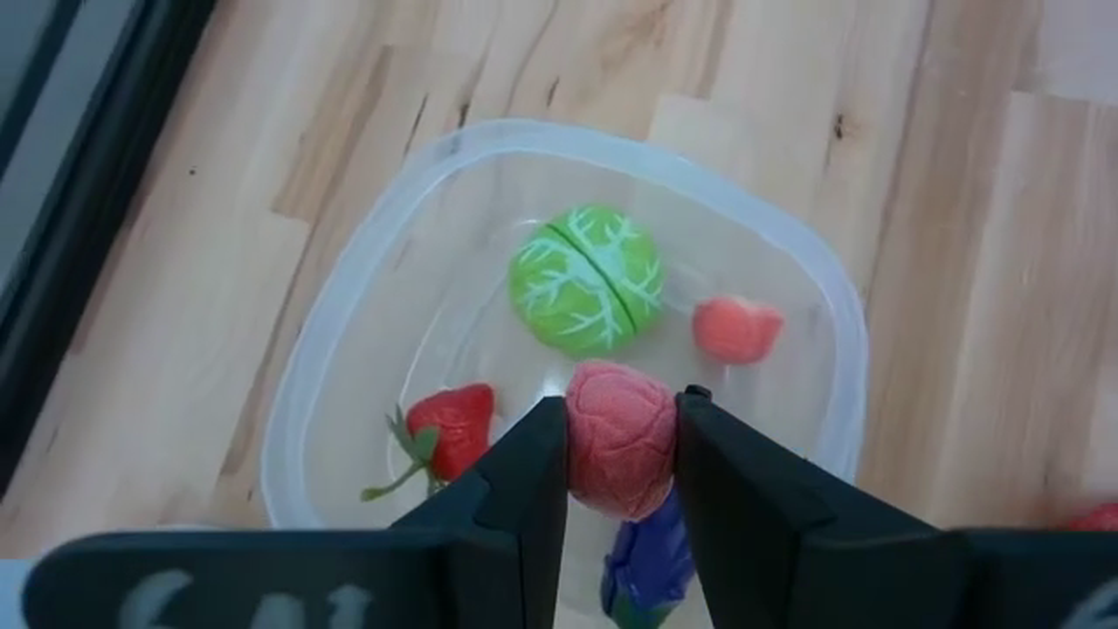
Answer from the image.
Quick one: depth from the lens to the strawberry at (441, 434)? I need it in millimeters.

186 mm

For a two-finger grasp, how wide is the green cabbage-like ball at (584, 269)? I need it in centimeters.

5 cm

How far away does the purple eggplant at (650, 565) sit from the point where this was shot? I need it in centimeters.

17 cm

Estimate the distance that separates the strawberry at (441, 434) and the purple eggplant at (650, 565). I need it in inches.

3 in

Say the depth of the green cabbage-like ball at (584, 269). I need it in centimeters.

18 cm

